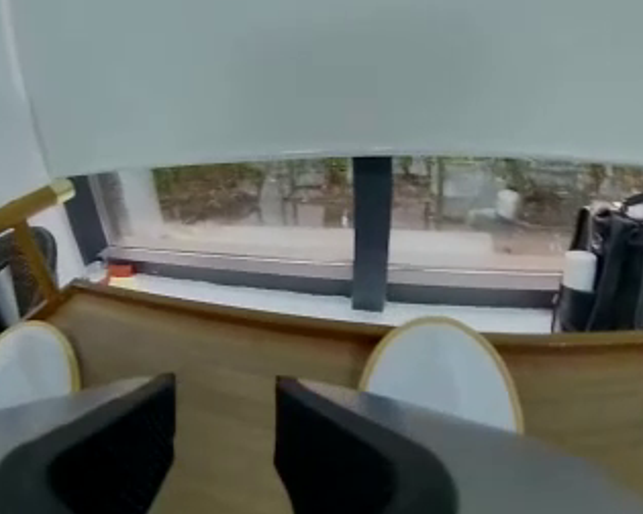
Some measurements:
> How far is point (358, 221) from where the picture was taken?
65.2 cm
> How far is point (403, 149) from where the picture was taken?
52.8 cm
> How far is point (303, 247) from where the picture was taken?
88.7 cm
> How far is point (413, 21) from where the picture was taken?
42.6 cm
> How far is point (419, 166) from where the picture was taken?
75.6 cm
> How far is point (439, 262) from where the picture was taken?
83.1 cm
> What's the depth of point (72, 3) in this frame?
41.0 cm
